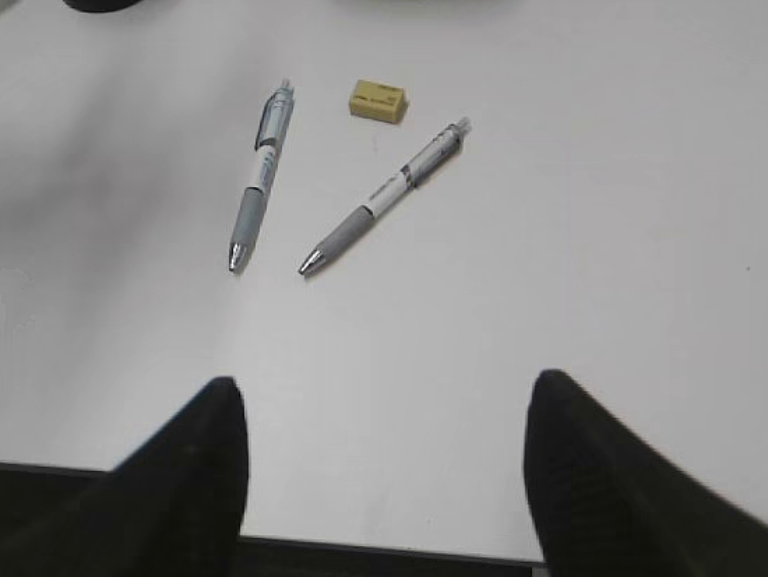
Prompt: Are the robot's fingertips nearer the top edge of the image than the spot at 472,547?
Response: yes

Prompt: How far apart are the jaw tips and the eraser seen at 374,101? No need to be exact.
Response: about 34 cm

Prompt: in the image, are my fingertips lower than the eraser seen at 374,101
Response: yes

